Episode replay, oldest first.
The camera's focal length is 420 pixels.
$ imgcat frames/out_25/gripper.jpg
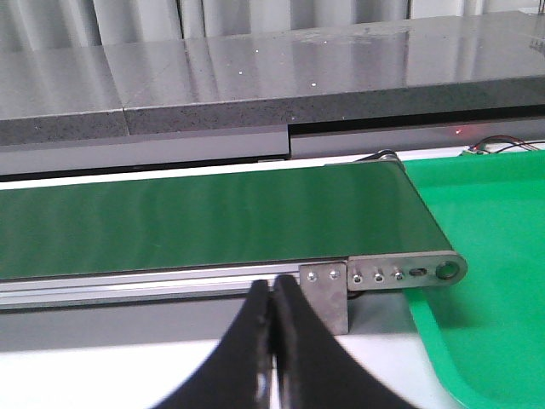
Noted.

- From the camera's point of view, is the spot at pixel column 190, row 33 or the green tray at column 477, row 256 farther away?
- the spot at pixel column 190, row 33
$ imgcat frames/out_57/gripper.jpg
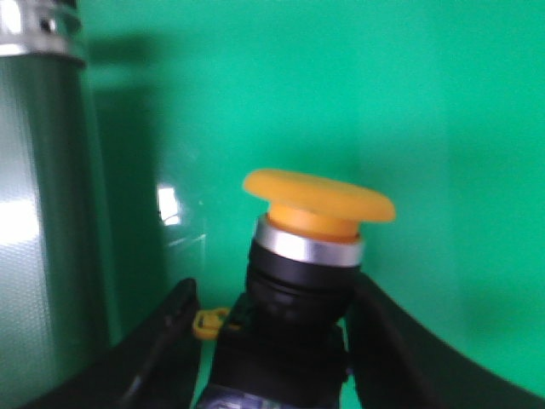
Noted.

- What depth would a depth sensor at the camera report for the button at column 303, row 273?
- ~0.098 m
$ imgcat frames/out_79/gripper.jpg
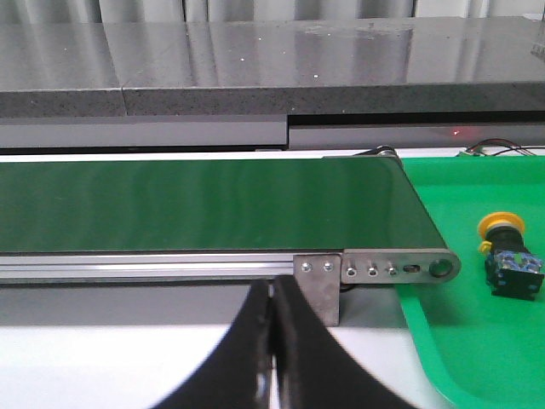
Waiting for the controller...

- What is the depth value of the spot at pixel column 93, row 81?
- ~0.596 m
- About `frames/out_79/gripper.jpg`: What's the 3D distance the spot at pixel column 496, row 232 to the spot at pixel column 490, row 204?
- ~0.107 m
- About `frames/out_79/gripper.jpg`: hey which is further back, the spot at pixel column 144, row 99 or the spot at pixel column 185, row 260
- the spot at pixel column 144, row 99
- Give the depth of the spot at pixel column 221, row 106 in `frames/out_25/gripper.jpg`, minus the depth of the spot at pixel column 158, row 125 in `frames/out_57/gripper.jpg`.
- 0.384 m
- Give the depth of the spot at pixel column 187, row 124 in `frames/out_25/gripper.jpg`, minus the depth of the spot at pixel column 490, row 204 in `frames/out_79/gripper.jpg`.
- 0.111 m
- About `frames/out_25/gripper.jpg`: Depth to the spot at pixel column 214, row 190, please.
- ~0.397 m
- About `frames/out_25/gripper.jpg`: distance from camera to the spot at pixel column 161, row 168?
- ~0.626 m
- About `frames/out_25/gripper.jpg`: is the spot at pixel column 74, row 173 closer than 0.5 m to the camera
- no
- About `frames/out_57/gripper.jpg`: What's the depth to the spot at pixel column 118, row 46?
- ~0.179 m
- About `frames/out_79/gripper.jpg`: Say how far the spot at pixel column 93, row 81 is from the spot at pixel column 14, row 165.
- ~0.218 m
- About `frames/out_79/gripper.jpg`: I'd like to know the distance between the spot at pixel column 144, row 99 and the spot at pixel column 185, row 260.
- ~0.339 m
